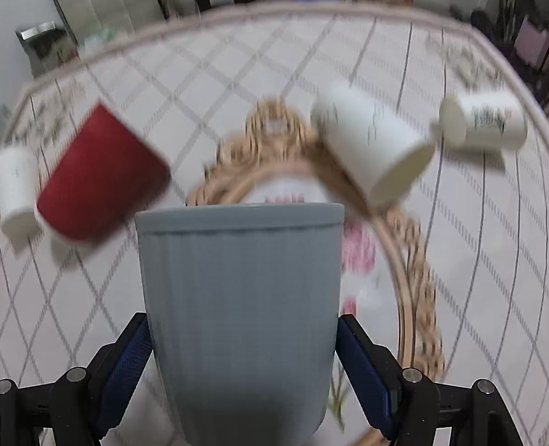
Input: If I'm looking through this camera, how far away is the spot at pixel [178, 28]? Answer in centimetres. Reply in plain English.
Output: Maybe 35.2 centimetres.
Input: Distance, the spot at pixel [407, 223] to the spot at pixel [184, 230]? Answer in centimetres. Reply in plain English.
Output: roughly 20.4 centimetres
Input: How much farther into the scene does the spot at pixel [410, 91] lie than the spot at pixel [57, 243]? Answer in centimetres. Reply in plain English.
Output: Something like 6.1 centimetres.
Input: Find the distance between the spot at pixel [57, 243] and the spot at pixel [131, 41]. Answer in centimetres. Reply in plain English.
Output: The distance is about 35.0 centimetres.
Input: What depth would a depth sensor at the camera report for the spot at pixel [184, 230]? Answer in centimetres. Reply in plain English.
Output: Roughly 7.4 centimetres from the viewpoint.
